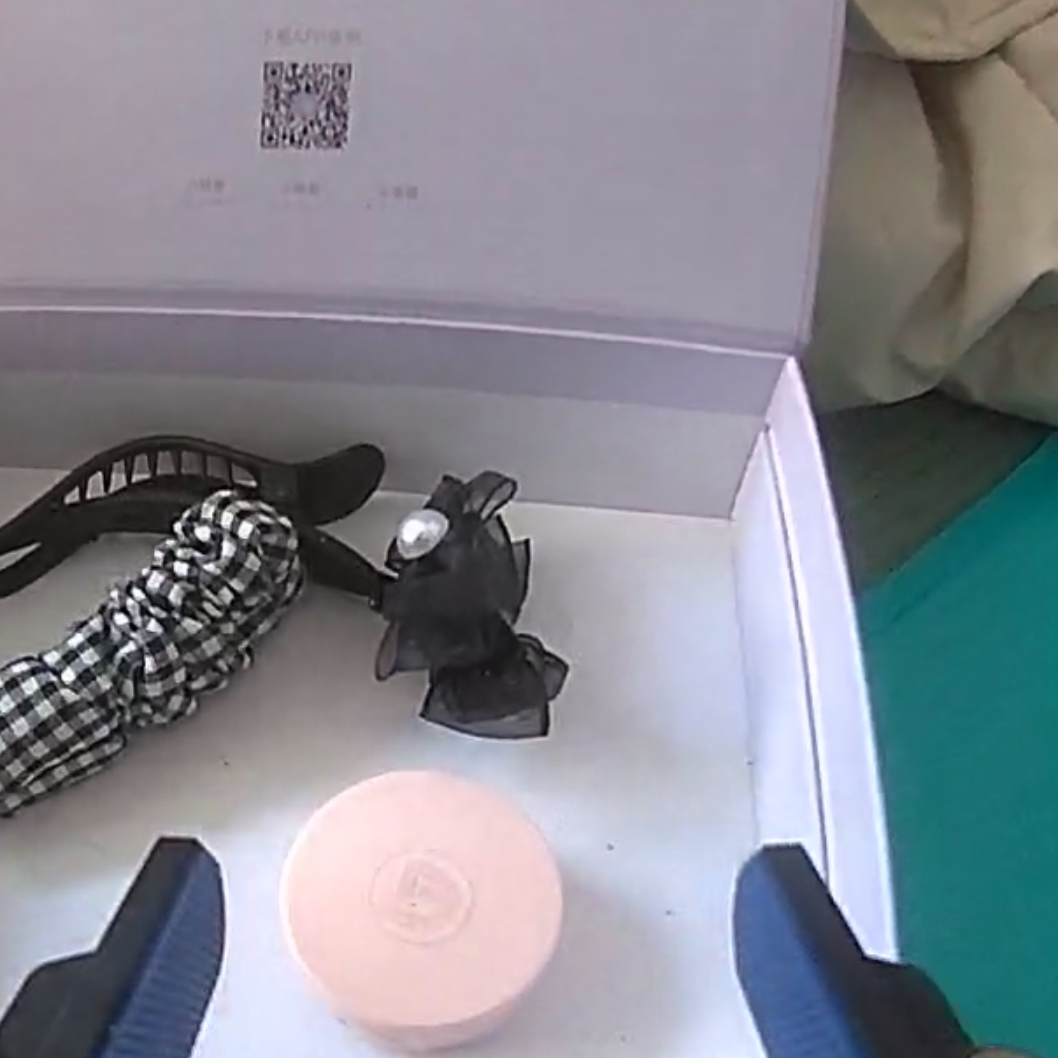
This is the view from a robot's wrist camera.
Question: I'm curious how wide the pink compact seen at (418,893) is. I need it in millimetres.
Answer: 50 mm

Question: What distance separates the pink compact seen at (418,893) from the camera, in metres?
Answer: 0.186 m

